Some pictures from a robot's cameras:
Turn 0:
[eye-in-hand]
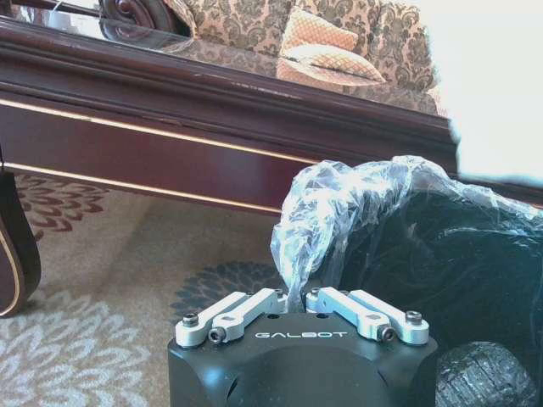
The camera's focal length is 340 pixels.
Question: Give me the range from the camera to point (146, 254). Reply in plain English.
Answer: Its depth is about 84.0 cm.

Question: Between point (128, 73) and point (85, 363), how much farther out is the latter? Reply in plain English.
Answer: 15.4 cm more distance.

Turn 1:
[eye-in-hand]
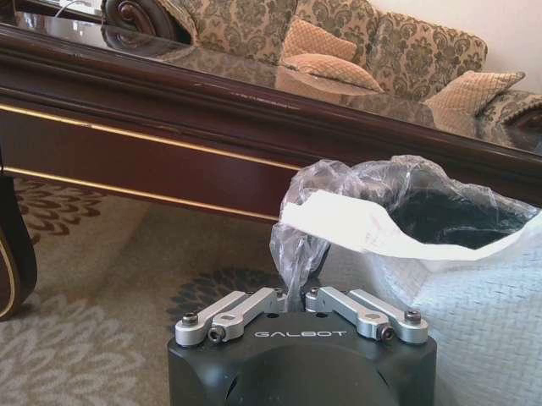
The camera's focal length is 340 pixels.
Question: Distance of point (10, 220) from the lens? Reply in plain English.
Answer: It's about 53.4 cm away.

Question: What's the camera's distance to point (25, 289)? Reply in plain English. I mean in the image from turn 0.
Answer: Looks like 58.3 cm.

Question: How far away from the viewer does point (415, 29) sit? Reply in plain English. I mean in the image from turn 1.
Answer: It's roughly 194.6 cm from the lens.

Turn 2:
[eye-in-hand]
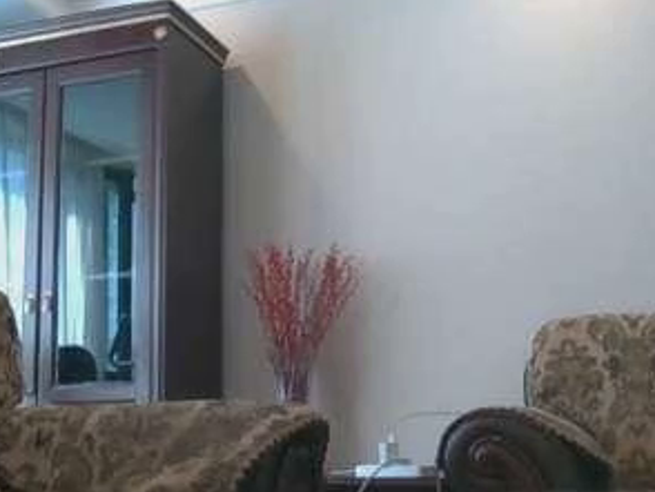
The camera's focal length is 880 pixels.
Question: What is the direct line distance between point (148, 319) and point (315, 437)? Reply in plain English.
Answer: Best guess: 128.3 cm.

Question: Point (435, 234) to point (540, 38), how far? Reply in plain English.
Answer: They're about 71.3 cm apart.

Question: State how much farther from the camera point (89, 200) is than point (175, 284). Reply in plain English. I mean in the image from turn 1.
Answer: It's 23.3 cm farther away.

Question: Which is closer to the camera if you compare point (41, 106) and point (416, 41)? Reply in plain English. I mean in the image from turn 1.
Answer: Point (41, 106) is closest.

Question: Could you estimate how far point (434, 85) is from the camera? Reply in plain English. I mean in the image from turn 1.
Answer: Close to 201.6 cm.

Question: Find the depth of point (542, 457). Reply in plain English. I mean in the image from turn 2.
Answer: 177.5 cm or so.

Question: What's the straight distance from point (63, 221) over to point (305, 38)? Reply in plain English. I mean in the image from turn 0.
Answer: Best guess: 156.4 cm.

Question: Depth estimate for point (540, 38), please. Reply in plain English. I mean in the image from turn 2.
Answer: Roughly 286.8 cm.

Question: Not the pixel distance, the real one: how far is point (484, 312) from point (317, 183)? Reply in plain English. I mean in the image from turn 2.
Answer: Around 73.6 cm.

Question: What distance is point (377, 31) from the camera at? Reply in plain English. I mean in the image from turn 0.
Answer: Depth: 194.8 cm.

